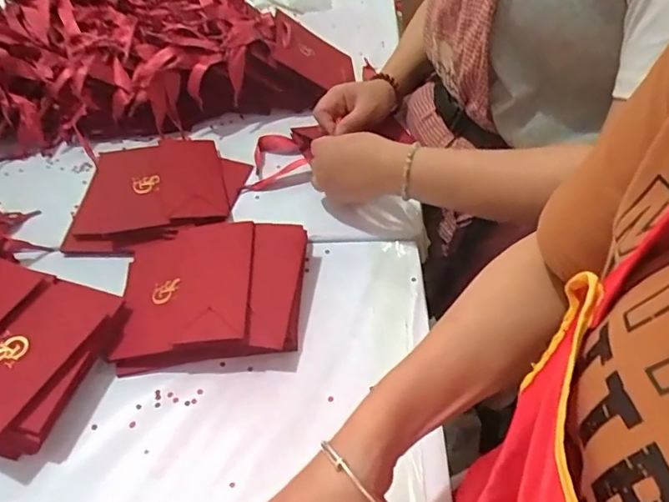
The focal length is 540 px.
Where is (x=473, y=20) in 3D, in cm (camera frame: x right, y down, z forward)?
(13.5, -22.5, 52.2)

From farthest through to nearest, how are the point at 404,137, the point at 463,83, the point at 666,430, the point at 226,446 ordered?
the point at 404,137, the point at 463,83, the point at 226,446, the point at 666,430

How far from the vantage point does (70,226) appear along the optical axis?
63.5 cm

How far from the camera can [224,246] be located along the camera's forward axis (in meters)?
0.55

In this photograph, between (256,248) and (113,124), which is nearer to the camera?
(256,248)

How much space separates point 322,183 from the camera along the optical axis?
572 mm

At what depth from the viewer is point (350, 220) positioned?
61.0cm

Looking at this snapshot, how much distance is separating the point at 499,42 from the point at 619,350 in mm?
409

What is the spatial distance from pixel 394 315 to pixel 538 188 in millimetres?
181

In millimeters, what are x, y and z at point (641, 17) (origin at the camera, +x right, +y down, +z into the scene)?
(242, -185, 424)

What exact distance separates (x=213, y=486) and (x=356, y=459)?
7.53 inches

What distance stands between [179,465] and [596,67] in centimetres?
50.4

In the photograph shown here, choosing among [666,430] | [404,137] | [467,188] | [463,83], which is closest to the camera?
[666,430]

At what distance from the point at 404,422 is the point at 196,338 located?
232mm

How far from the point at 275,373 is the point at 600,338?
35.0 cm

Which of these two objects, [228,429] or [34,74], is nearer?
[228,429]

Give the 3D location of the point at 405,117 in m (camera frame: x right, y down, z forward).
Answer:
(0.095, -0.178, 0.712)

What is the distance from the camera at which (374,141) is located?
0.54 m

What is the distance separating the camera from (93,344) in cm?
48.3

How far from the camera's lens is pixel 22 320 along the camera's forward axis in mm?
481

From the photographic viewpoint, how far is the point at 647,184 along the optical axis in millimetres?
209

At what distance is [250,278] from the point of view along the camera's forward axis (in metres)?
0.52

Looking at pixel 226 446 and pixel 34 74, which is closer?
pixel 226 446
